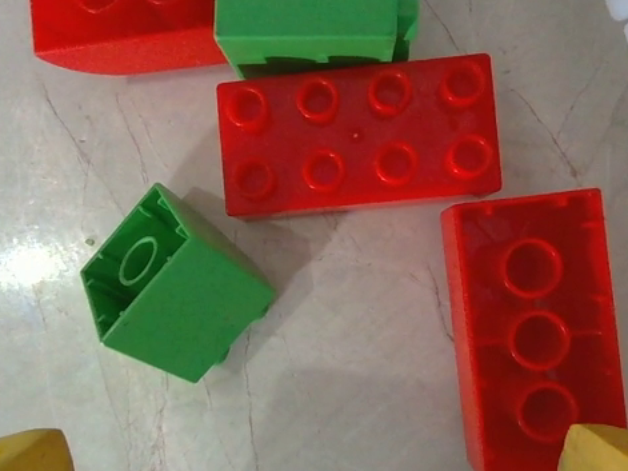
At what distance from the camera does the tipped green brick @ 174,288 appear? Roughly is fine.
4 inches
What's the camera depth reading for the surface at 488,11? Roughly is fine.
5 inches
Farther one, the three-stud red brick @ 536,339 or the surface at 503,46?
the surface at 503,46
